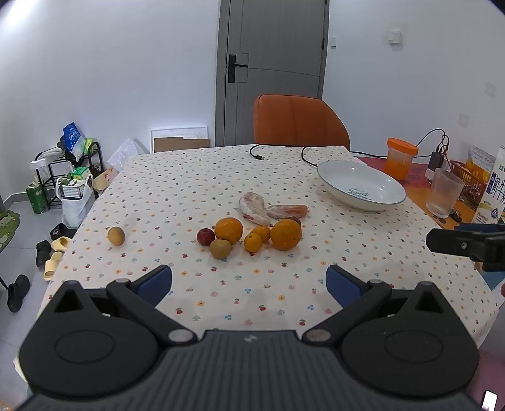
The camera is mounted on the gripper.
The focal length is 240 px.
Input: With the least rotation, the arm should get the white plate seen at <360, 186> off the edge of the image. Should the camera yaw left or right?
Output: Left
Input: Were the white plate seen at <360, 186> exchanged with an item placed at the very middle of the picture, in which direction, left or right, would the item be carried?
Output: Right
